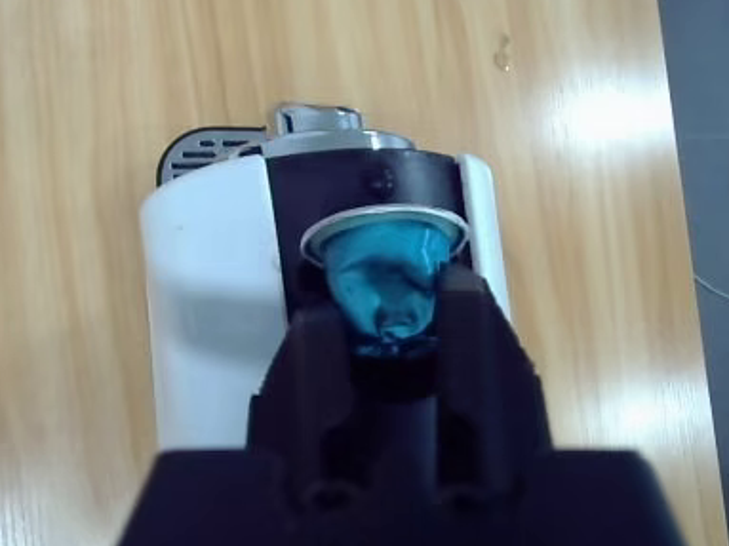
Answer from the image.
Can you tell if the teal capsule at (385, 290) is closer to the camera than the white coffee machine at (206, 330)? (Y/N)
Y.

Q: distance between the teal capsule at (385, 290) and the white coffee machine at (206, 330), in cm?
Roughly 4.7 centimetres.

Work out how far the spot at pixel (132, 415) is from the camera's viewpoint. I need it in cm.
I'd say 30.8 centimetres.

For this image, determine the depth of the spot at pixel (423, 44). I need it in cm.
I'd estimate 40.1 centimetres.

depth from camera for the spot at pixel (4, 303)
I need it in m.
Somewhere near 0.295 metres.

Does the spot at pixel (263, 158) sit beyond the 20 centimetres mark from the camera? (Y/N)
N.

